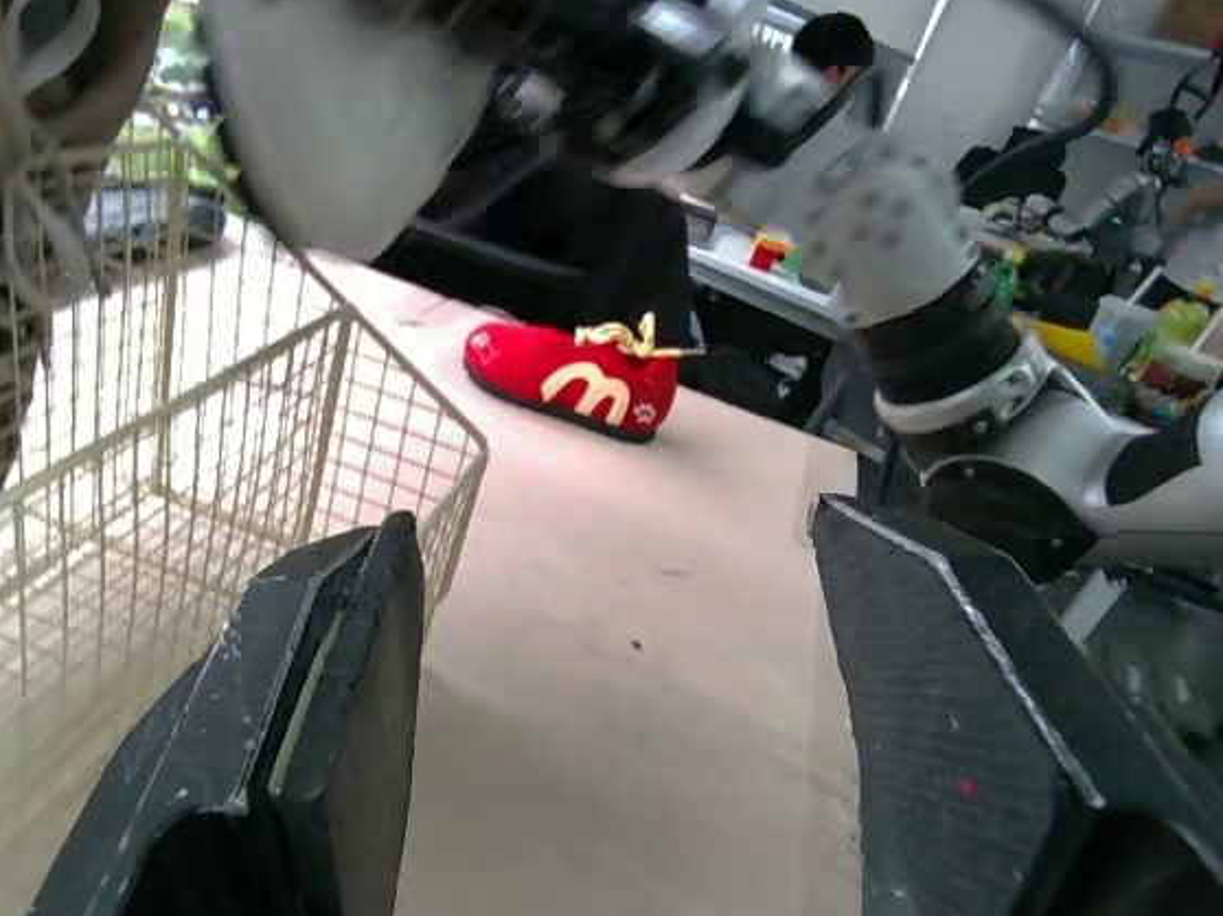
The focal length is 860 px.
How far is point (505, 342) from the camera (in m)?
0.612
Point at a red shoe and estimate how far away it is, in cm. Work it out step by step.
Pixel: (601, 378)
Endpoints: (486, 325), (676, 391)
Size in the image = sqrt((676 - 486)^2 + (391 - 325)^2) = 201 px
Physical size: about 14.6 cm
Distance from the camera = focal length * physical size / size in the image = 860 * 14.6 / 201 = 62.5 cm
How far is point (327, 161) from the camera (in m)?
0.187
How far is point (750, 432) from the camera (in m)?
0.713
